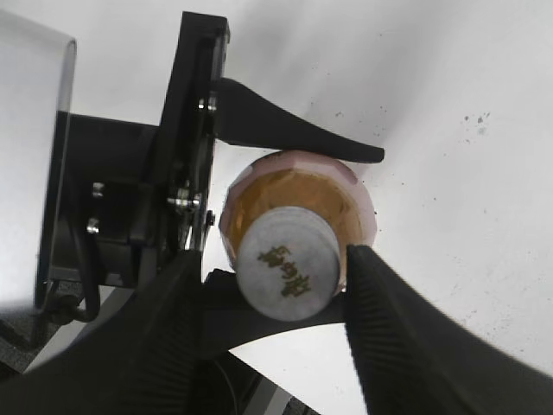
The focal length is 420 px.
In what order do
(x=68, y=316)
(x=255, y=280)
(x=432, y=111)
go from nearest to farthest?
(x=255, y=280), (x=68, y=316), (x=432, y=111)

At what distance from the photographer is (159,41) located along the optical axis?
1.061 feet

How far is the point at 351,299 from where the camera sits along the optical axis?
0.110m

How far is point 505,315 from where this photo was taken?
0.323 m

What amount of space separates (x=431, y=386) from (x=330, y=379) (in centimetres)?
31.1

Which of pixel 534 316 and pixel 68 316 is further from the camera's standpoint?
pixel 534 316

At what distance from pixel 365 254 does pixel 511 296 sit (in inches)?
10.51

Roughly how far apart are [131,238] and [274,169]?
0.054 m

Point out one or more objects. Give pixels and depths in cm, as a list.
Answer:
- cap (289,269): 10.9 cm

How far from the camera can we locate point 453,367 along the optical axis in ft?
0.216

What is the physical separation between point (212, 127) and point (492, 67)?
228mm

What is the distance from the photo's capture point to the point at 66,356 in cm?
7.1

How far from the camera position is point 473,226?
317 mm

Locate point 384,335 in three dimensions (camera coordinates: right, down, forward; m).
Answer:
(0.021, 0.028, 0.085)

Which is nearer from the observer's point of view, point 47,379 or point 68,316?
point 47,379

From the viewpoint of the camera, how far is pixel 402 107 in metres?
0.311

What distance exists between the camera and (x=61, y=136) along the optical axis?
0.320 feet

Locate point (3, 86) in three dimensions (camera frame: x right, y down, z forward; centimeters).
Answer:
(-5.7, -2.2, 8.9)
